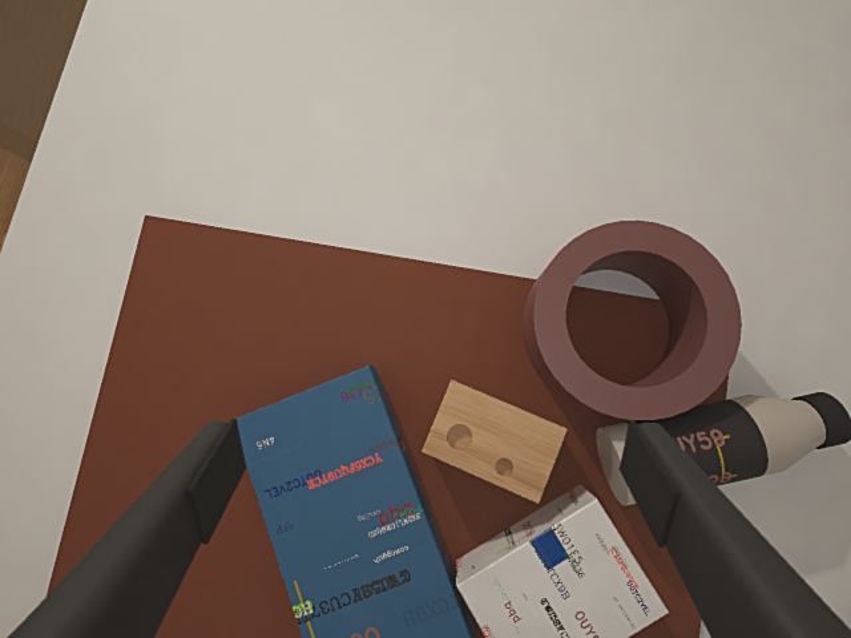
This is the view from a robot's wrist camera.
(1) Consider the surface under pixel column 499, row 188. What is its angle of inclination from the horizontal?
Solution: ~0°
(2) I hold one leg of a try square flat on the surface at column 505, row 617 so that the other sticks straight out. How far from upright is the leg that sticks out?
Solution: ~0°
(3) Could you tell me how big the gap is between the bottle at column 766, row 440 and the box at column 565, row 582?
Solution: ~0.012 metres
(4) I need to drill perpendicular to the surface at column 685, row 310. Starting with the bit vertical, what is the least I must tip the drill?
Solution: ~90°
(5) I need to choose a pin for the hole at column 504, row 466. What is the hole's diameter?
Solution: ~0.010 metres
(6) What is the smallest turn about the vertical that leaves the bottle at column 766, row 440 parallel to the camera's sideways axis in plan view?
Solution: ~13°
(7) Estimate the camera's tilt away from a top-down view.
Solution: ~8°
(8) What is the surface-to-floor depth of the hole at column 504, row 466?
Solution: ~0.005 metres
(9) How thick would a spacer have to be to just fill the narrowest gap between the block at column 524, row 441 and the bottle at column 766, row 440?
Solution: ~0.023 metres
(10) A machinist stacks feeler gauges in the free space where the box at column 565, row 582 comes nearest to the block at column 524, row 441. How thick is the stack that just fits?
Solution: ~0.014 metres
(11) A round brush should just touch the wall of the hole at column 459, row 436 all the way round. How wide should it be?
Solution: ~0.015 metres
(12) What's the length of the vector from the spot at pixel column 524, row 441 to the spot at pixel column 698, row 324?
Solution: ~0.118 metres
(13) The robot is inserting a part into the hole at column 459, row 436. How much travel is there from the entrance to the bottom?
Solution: ~0.005 metres
